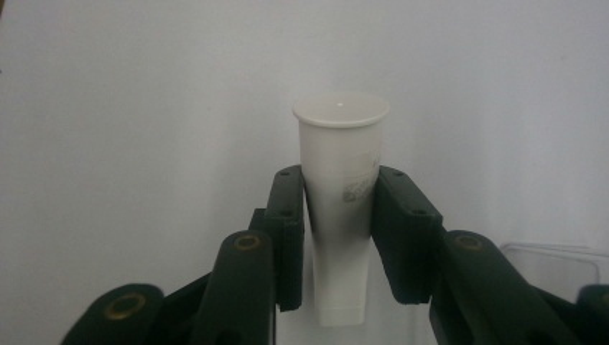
the spot at pixel x=580, y=78 range from camera: 17.9 centimeters
Distance (the spot at pixel x=341, y=85, the spot at pixel x=580, y=78): 14.3 centimeters
the spot at pixel x=240, y=255 compared to the spot at pixel x=461, y=104, nearer: the spot at pixel x=240, y=255
less depth (the spot at pixel x=318, y=252 vs the spot at pixel x=486, y=121): the spot at pixel x=318, y=252
camera-to-spot at pixel x=341, y=85 distance: 16.0 centimeters
the spot at pixel x=461, y=104 ↔ the spot at pixel x=318, y=252 distance: 12.2 centimeters
